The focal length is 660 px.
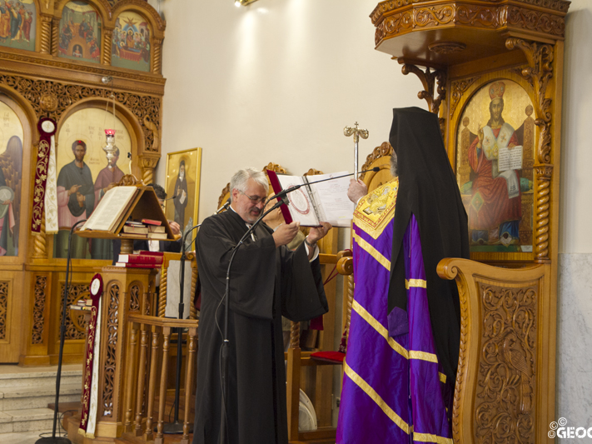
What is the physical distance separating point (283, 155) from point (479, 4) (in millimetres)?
3231

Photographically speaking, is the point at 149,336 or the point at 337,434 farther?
the point at 149,336

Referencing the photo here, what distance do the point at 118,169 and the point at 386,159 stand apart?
4.83m

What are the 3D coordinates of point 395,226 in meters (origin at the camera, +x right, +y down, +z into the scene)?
(0.47, 0.02, 3.10)

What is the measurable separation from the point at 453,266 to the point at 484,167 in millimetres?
1146

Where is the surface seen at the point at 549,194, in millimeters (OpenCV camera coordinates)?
(1296, -140, 3360)

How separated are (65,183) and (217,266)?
5.13 m

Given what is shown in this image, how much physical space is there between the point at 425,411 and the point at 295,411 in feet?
5.24

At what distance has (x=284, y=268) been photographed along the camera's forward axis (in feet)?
12.9

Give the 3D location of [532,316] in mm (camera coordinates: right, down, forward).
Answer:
(1162, 466, 3234)

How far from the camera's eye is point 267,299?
3628 mm

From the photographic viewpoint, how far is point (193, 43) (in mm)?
8117

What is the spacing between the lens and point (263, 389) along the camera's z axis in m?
3.69

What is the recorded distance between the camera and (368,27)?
17.6ft

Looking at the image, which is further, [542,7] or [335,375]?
[335,375]

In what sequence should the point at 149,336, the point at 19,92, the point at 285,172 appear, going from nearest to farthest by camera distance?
the point at 149,336
the point at 285,172
the point at 19,92

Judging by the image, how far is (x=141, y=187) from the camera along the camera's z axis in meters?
5.36

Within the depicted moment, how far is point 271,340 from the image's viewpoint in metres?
3.81

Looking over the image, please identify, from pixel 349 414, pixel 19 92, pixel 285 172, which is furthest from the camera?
pixel 19 92

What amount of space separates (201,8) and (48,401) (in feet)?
15.7

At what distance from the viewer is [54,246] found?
799 centimetres

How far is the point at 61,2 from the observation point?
8.16 m

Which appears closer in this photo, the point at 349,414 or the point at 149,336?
the point at 349,414
